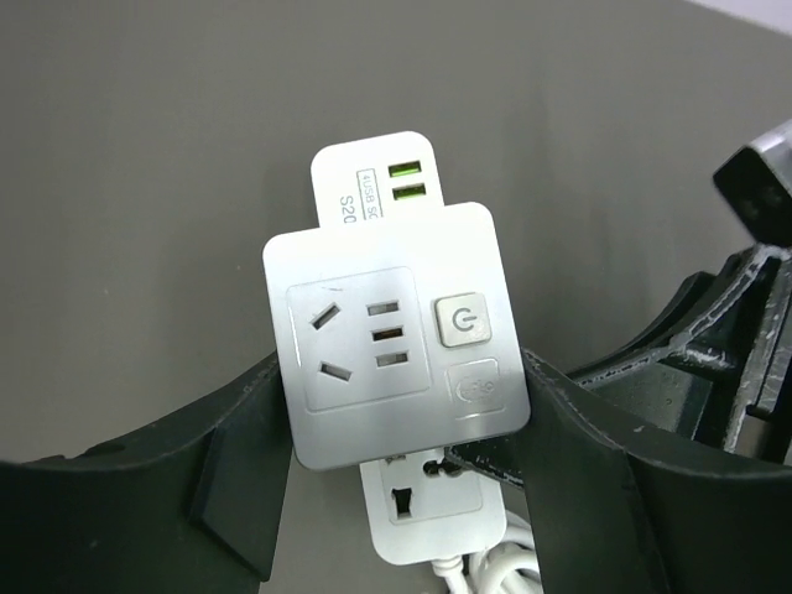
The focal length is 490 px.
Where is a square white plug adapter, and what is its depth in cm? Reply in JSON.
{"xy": [400, 358], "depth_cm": 11.7}
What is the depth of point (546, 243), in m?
0.268
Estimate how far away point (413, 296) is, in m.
0.119
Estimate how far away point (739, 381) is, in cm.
14.4
